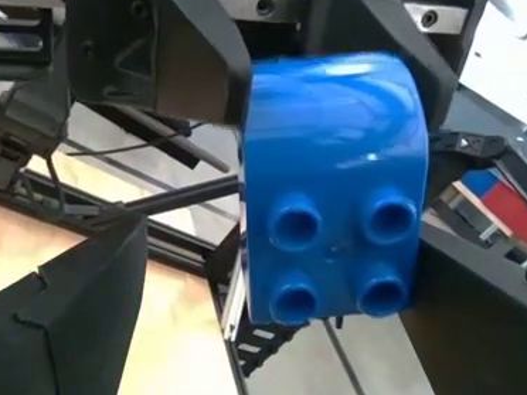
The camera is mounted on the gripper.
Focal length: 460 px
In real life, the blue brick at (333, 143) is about 2 inches long.
